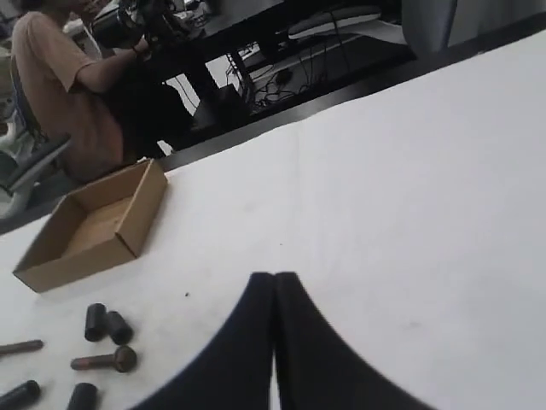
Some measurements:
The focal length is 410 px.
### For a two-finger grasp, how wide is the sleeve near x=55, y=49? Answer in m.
0.114 m

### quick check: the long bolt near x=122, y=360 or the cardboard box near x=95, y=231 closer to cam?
The long bolt

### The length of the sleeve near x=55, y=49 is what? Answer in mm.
227 mm

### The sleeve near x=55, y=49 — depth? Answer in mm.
1380 mm

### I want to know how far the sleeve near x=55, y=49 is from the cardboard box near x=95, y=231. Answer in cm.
106.8 cm

